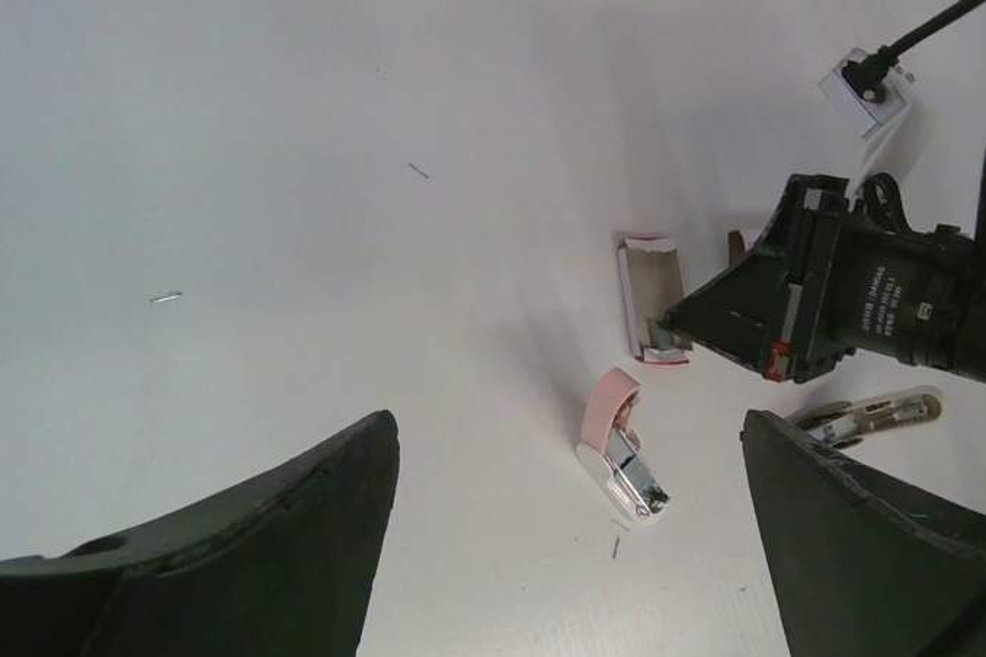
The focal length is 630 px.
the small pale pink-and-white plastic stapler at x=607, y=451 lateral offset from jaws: 1.7 cm right
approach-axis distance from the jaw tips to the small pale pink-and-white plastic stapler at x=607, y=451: 9.1 cm
